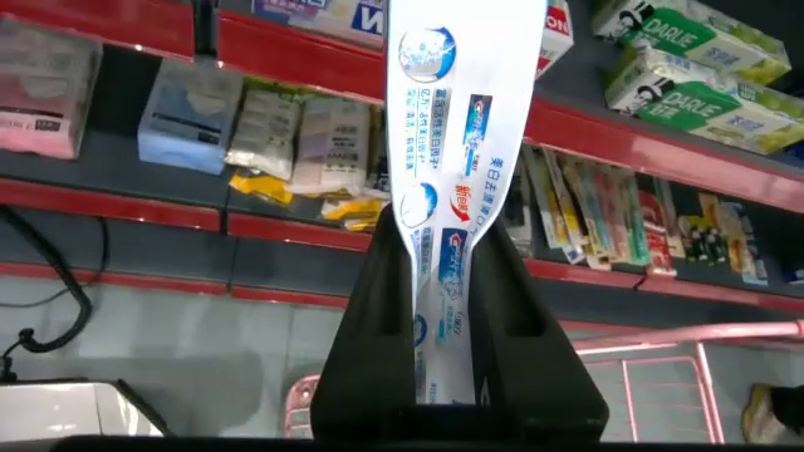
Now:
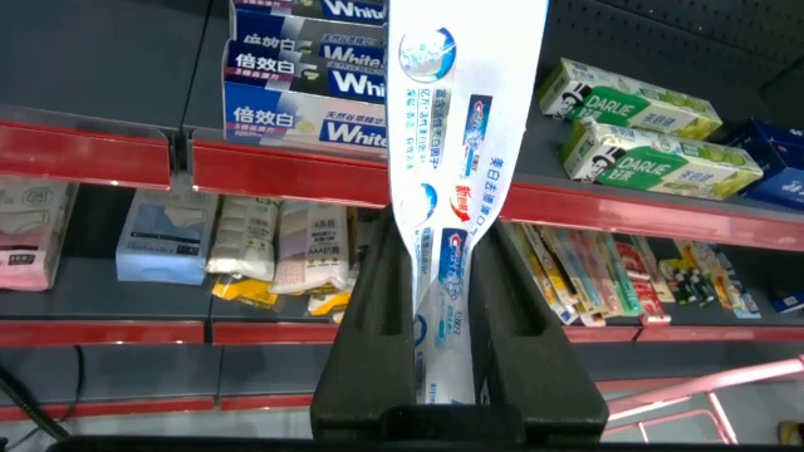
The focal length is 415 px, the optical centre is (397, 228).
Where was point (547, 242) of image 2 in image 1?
[568, 181]
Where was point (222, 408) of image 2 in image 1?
[233, 296]
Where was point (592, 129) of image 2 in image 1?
[644, 55]
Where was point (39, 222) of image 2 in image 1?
[63, 91]
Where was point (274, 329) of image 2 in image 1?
[288, 228]
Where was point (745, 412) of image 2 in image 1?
[725, 369]
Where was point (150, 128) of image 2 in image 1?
out of view
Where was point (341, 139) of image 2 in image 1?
[374, 30]
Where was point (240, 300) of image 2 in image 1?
[256, 195]
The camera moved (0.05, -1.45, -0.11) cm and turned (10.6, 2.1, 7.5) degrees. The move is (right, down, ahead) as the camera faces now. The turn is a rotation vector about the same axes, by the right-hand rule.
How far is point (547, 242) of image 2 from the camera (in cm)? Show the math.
Same point in image 1: (568, 181)
Lens distortion: small
With the camera's turn undone = (568, 181) rotated by (-10.6, -2.1, -7.5) degrees = (547, 237)
Shift in y = 237 − 242 = -5 px, too small to triangulate
Estimated depth ≈ 90.1 cm
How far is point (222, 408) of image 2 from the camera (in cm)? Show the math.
Same point in image 1: (233, 296)
Lens distortion: small
With the camera's turn undone = (233, 296) rotated by (-10.6, -2.1, -7.5) degrees = (222, 404)
Shift in y = 404 − 408 = -4 px, too small to triangulate
Estimated depth ≈ 96.3 cm
